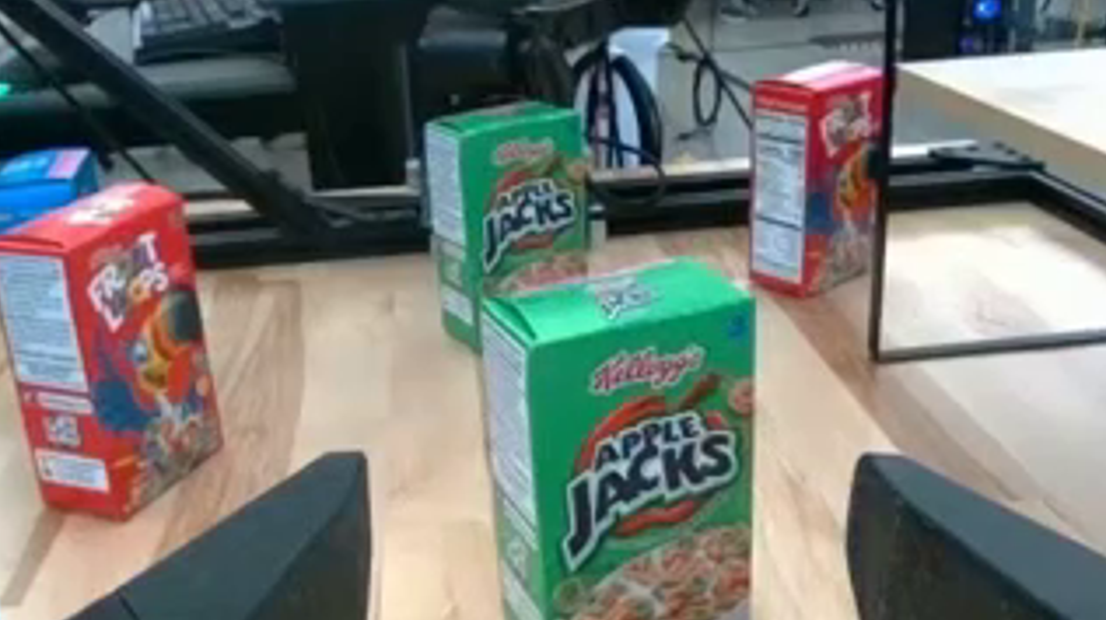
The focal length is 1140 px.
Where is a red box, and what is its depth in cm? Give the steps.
Position in the image: (89, 267)
Edges: (79, 200), (136, 510)
Apparent span = √((136 - 79)² + (510 - 200)²) = 315 px
True span ≈ 12.8 cm
Distance from the camera = focal length · true span / apparent span = 1140 · 12.8 / 315 = 46.3 cm
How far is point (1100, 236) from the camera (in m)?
0.73
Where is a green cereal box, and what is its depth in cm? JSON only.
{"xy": [617, 355], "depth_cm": 31.7}
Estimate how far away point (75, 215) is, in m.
0.46
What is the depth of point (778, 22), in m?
4.09
